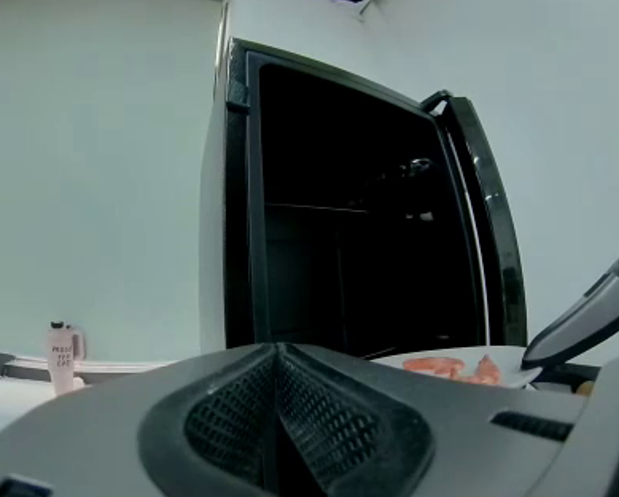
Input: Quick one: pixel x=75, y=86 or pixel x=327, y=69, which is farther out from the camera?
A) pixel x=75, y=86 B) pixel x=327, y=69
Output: A
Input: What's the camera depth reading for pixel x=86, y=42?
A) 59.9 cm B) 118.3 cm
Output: A
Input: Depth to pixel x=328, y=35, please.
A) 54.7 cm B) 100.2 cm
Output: B
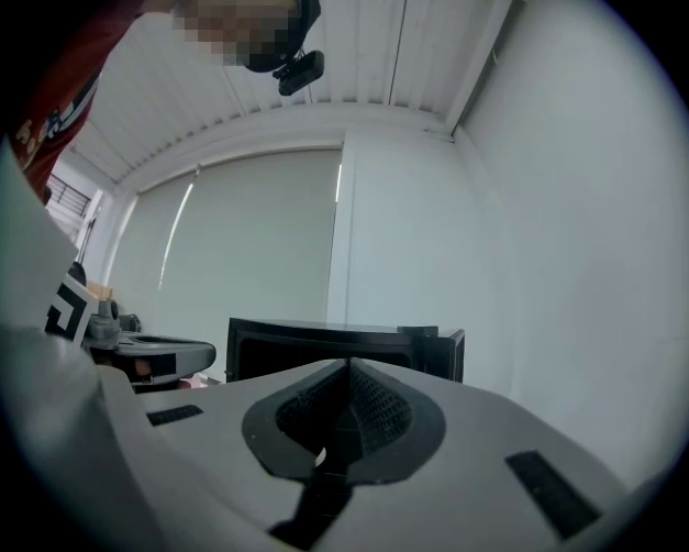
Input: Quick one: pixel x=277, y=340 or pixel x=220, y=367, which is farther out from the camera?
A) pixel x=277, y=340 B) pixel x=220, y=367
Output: B
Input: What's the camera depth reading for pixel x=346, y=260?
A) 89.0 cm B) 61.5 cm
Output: A
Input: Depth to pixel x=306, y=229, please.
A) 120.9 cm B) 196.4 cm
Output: A
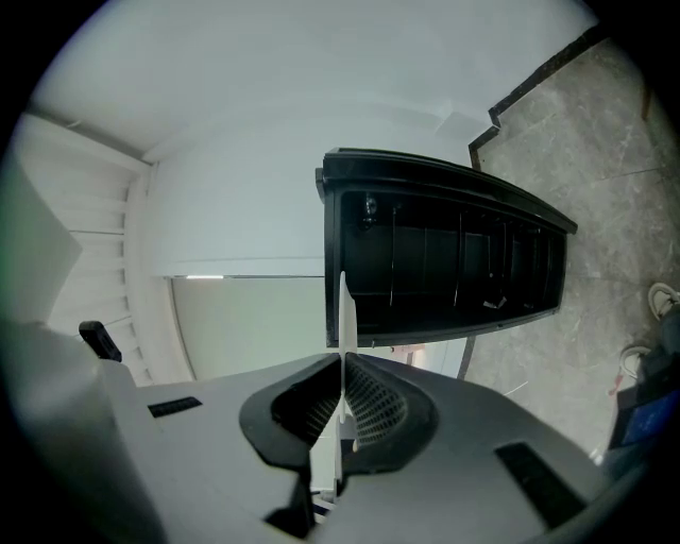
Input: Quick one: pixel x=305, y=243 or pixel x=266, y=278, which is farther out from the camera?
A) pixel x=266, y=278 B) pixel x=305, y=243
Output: A
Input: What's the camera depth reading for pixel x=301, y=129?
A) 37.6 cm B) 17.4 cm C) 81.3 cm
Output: C
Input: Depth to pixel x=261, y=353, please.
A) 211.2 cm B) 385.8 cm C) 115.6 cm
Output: C
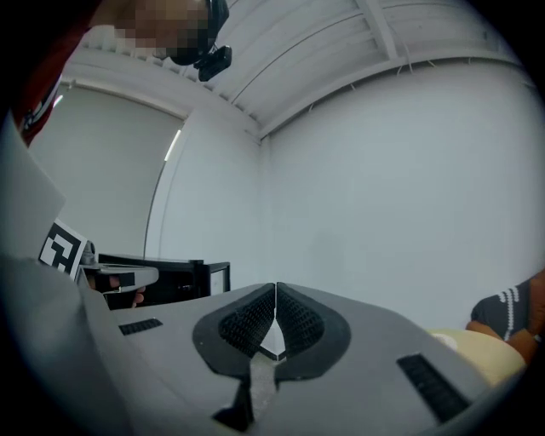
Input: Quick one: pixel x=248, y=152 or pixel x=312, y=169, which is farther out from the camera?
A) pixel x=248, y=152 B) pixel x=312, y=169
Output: A
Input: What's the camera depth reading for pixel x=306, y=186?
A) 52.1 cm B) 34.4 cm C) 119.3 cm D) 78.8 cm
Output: C
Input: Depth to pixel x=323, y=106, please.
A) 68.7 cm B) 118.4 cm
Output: B
